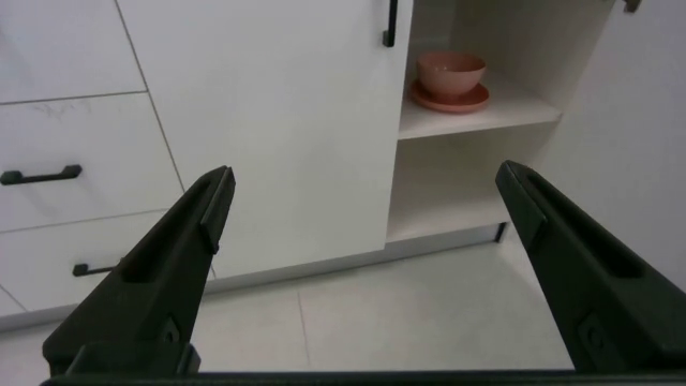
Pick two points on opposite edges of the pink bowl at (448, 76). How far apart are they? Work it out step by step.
Actual size ≈ 12.6 cm
Opposite edges: (418, 76), (482, 76)
Size in the image = 482 - 418 = 64 px
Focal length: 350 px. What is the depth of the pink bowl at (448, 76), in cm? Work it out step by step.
Distance = focal length · actual size / size in the image = 350 · 12.6 / 64 = 68.9 cm
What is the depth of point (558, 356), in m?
0.735
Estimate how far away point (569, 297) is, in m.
0.091
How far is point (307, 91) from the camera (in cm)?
53.6
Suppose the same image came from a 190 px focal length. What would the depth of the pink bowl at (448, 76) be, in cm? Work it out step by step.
Distance = focal length · actual size / size in the image = 190 · 12.6 / 64 = 37.4 cm
